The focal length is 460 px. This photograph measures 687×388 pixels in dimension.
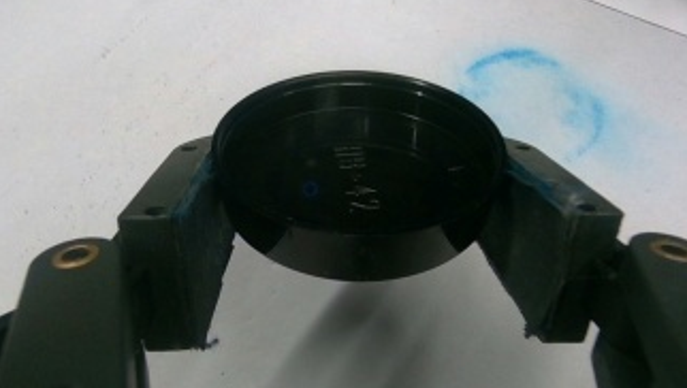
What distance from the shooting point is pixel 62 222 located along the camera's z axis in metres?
0.156

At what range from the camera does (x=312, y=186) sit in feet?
0.311

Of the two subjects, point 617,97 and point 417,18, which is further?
point 417,18

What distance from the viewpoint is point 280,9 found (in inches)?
7.59

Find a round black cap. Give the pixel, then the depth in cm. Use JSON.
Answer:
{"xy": [359, 171], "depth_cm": 9.7}

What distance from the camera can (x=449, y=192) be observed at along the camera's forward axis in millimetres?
89

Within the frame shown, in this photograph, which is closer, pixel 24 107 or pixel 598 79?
pixel 598 79

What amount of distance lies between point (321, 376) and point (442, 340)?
1.35 inches

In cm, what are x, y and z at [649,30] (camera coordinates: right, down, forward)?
(10.7, -5.7, 16.5)

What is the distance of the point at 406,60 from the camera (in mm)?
172

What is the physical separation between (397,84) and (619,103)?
0.314 feet

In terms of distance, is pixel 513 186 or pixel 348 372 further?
pixel 348 372

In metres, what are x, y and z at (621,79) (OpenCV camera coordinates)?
(0.093, -0.038, 0.157)

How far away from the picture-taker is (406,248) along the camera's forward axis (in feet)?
0.227

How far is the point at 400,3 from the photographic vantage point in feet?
0.611

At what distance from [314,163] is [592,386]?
0.089m

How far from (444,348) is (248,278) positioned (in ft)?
0.197

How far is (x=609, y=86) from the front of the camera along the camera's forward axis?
0.156 m
